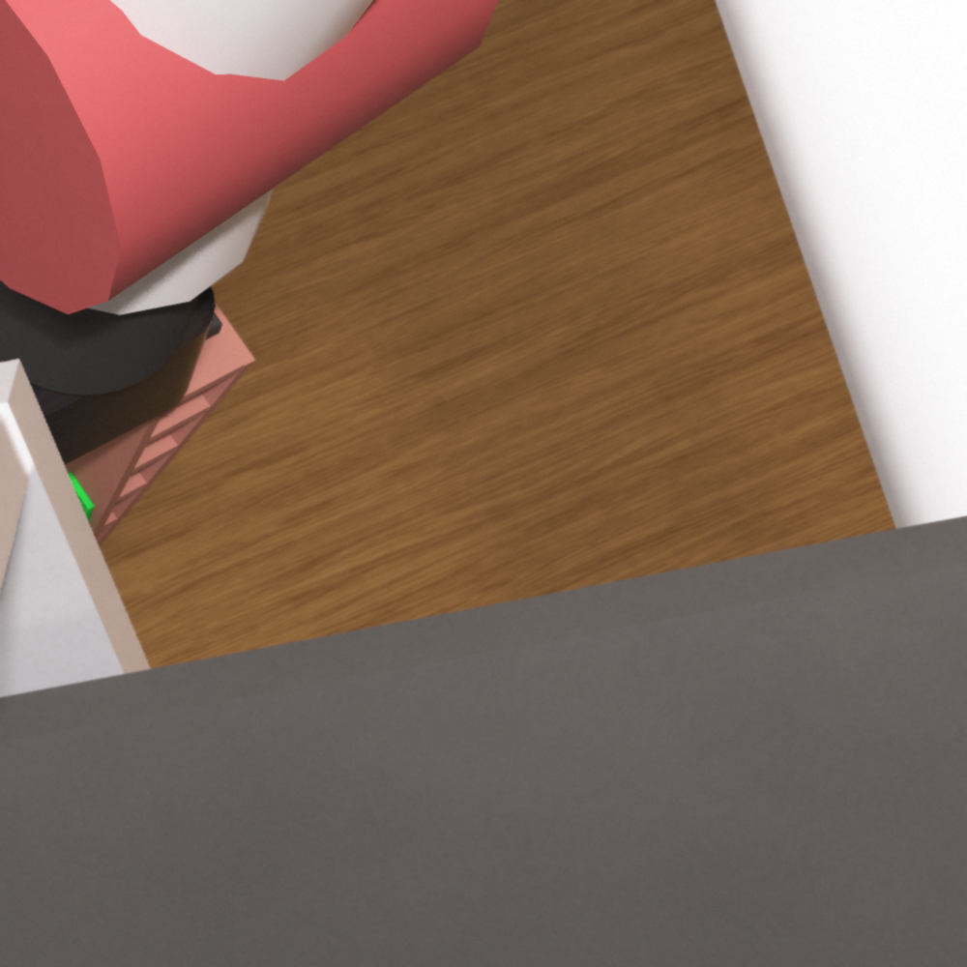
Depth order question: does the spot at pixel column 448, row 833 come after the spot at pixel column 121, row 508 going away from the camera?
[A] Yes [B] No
B
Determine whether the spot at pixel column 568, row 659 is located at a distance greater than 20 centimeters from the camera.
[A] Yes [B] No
A
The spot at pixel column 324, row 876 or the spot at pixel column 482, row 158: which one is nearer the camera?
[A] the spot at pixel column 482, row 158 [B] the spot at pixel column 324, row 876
B
